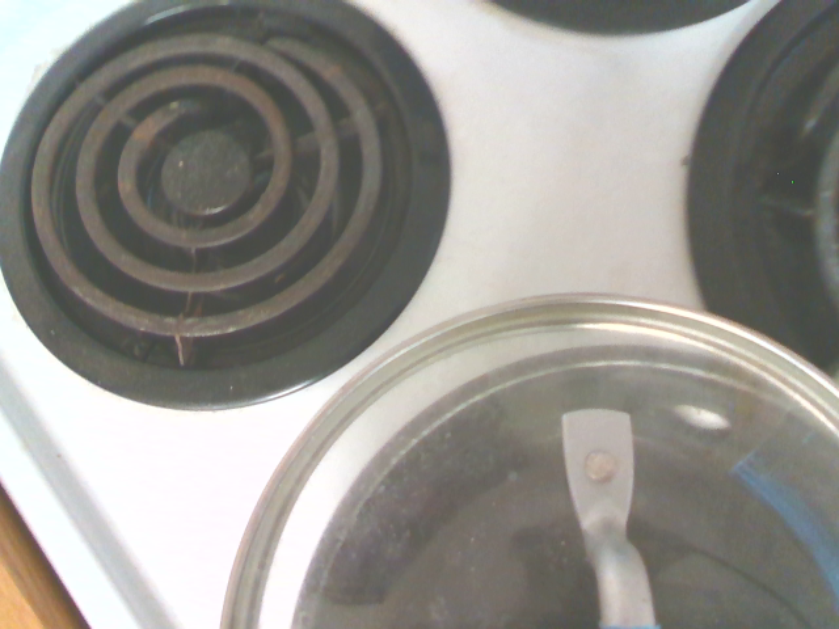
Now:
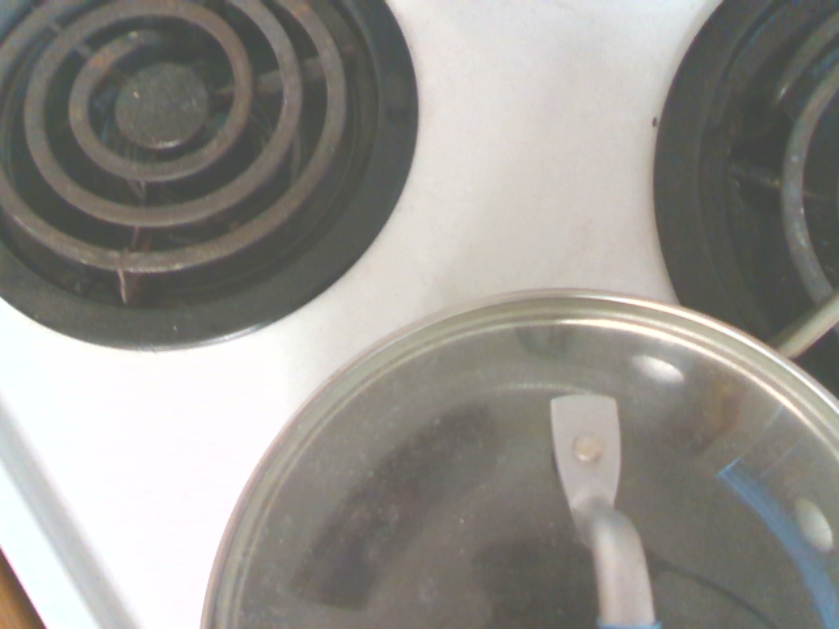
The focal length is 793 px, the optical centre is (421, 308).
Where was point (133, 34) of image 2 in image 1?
[173, 104]
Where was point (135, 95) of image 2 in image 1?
[180, 164]
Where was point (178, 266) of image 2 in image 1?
[232, 329]
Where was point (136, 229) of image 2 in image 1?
[190, 295]
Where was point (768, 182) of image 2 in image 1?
[800, 212]
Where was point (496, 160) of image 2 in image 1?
[529, 206]
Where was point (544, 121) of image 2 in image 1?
[575, 165]
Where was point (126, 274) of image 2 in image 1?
[182, 339]
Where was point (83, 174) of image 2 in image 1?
[135, 244]
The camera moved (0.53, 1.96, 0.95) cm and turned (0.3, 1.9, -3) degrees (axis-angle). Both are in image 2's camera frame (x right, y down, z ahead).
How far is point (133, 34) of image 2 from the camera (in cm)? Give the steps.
Same point in image 1: (173, 104)
Lens distortion: small
Without the rotation = (173, 104) rotated by (-0.3, -1.9, 3) degrees = (155, 93)
Disparity in y = 93 - 34 = 59 px
Pixels from centre = 93 - 308 = -215 px
Depth = (focal length * move down - pixels from centre * move ahead) / disparity = (793 * 1.96 - (-215) * 0.95) / 59 = (1554.28 - (-204.25)) / 59 = 1758.53 / 59 = 29.8 cm
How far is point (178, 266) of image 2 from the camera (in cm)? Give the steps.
Same point in image 1: (232, 329)
Lens distortion: small
Without the rotation = (232, 329) rotated by (-0.3, -1.9, 3) degrees = (203, 323)
Disparity in y = 323 - 266 = 57 px
Pixels from centre = 323 - 308 = 15 px
Depth = (focal length * move down - pixels from centre * move ahead) / disparity = (793 * 1.96 - 15 * 0.95) / 57 = (1554.28 - 14.25) / 57 = 1540.03 / 57 = 27.0 cm
